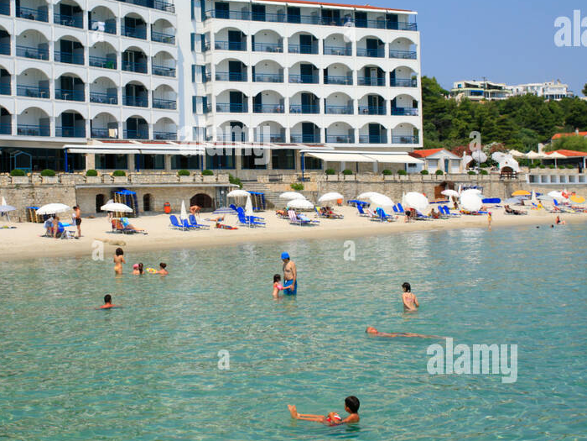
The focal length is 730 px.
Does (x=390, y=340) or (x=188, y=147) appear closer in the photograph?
(x=390, y=340)

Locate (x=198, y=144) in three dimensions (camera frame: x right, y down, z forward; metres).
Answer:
(-7.28, -5.76, 54.95)

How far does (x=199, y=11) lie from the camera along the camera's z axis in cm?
6371

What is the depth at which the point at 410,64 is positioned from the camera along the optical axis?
233ft

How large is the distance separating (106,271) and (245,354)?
14494 mm

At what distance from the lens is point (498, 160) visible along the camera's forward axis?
2849 inches

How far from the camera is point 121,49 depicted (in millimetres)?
56095

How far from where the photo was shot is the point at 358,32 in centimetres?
6803

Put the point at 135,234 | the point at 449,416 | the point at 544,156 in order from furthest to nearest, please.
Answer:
1. the point at 544,156
2. the point at 135,234
3. the point at 449,416

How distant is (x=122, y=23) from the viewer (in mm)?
57057

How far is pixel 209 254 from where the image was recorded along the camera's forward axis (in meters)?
34.1

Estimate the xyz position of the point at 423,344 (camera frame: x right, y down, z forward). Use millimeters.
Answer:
(2857, 2752, 16784)

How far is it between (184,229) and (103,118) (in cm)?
1916

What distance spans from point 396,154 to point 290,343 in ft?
162

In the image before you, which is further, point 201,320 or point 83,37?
point 83,37

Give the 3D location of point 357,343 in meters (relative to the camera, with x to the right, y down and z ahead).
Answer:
(1.41, 2.76, 16.76)

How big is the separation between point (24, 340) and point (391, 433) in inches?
375

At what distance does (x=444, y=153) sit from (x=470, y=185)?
823 cm

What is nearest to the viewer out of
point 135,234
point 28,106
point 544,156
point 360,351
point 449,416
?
point 449,416

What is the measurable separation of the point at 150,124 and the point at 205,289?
37633 mm

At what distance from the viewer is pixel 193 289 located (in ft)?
79.4

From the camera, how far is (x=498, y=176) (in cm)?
6639

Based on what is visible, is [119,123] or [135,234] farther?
[119,123]
